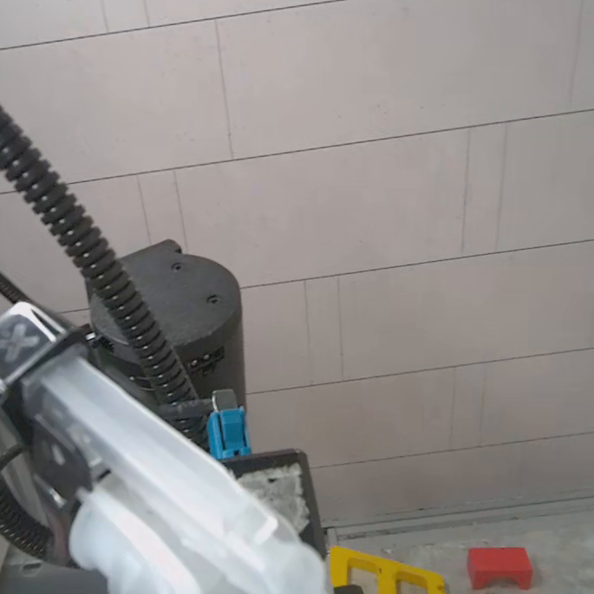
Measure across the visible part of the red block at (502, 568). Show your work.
Real size ≈ 6.7 cm
Opposite edges: (467, 568), (533, 568)
Apparent size = 533 − 467 = 66 px
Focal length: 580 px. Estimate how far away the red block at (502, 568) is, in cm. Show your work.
Depth = focal length × real size ÷ apparent size = 580 × 6.7 ÷ 66 = 58.9 cm
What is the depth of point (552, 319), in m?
0.664
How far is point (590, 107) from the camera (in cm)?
55.6
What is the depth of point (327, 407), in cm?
71.7
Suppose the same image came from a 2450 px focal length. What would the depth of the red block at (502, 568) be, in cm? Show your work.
Depth = focal length × real size ÷ apparent size = 2450 × 6.7 ÷ 66 = 248.7 cm
